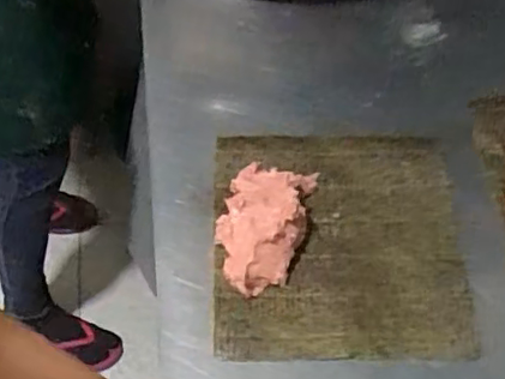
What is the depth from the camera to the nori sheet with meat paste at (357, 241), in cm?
54.3
